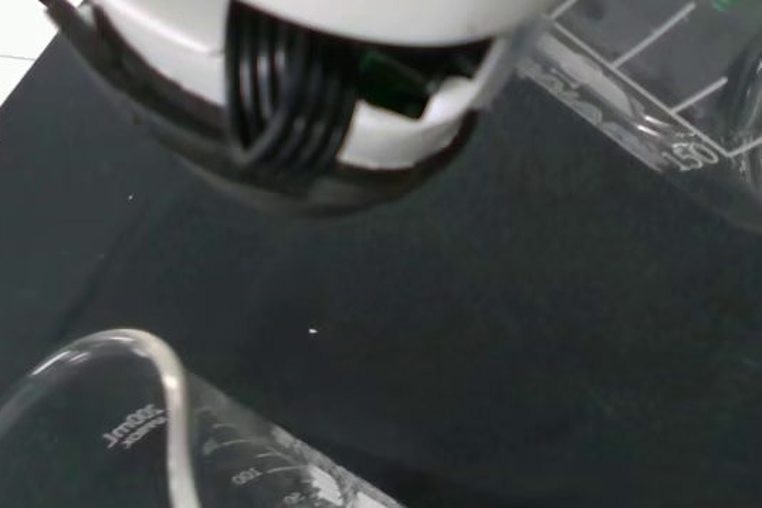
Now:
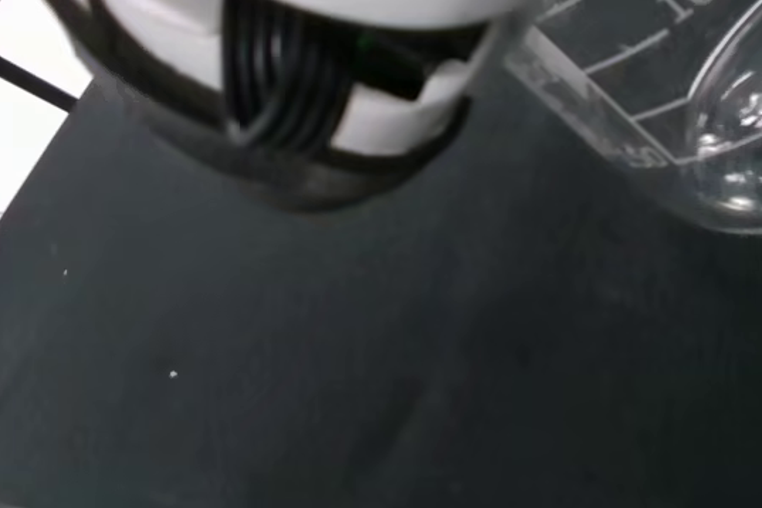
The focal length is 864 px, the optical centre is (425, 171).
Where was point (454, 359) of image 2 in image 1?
[615, 383]
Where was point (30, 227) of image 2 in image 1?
[55, 133]
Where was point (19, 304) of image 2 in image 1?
[68, 214]
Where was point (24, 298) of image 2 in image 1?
[75, 210]
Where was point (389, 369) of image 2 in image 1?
[552, 377]
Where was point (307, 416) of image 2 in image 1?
[474, 397]
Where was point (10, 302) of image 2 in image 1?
[54, 209]
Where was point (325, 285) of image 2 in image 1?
[473, 293]
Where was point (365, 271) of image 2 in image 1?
[515, 292]
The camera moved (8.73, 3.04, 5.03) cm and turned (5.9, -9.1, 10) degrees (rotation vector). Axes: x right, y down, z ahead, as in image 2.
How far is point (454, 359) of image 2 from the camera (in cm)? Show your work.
In image 1: (615, 383)
Lens distortion: small
Without the rotation = (615, 383) rotated by (-5.9, 9.1, -10) degrees = (819, 442)
Parallax in x = 819 - 454 = 365 px
Pixels from centre = 819 - 425 = 394 px
Depth = (focal length · move right - pixels from centre · move ahead) / parallax = (864 · 8.73 - 394 · 5.03) / 365 = (7542.72 - 1981.82) / 365 = 5560.9 / 365 = 15.2 cm
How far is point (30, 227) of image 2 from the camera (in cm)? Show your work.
In image 1: (55, 133)
Lens distortion: small
Without the rotation = (55, 133) rotated by (-5.9, 9.1, -10) degrees = (213, 272)
Parallax in x = 213 - 30 = 183 px
Pixels from centre = 213 - 425 = -212 px
Depth = (focal length · move right - pixels from centre · move ahead) / parallax = (864 · 8.73 - (-212) · 5.03) / 183 = (7542.72 - (-1066.36)) / 183 = 8609.08 / 183 = 47.0 cm
